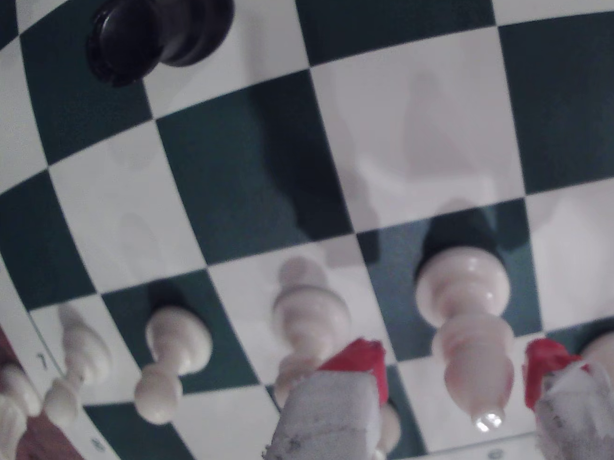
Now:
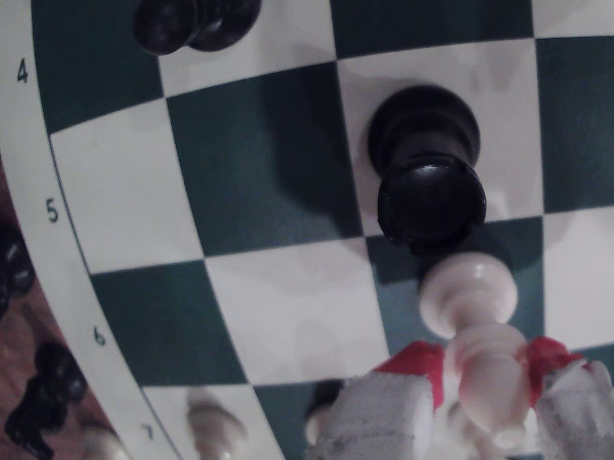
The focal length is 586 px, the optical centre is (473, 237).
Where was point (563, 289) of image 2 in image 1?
[351, 150]
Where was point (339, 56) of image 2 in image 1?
moved
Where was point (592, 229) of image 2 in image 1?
[365, 76]
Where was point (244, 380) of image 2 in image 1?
[92, 288]
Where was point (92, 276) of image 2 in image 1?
out of view
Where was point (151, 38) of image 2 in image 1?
on the gripper
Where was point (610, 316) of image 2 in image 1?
[417, 181]
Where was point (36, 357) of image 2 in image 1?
out of view
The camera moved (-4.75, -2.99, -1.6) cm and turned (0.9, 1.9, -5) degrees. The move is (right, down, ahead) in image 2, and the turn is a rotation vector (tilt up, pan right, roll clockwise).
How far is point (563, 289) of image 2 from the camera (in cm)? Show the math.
Match in image 1: (351, 150)
Lens distortion: small
Without the rotation = (351, 150) rotated by (-0.9, -1.9, 5) degrees = (339, 148)
Parallax in x = 339 − 563 = -224 px
Pixels from centre = 339 − 473 = -134 px
Depth = (focal length × move right − pixels from centre × move ahead) / parallax = (586 × (-4.75) − (-134) × (-1.6)) / (-224) = (-2783.5 − 214.4) / (-224) = -2997.9 / (-224) = 13.4 cm
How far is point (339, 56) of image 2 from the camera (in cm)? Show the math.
Match in image 1: it moved, so can't triangulate
Depth ≈ 10.1 cm
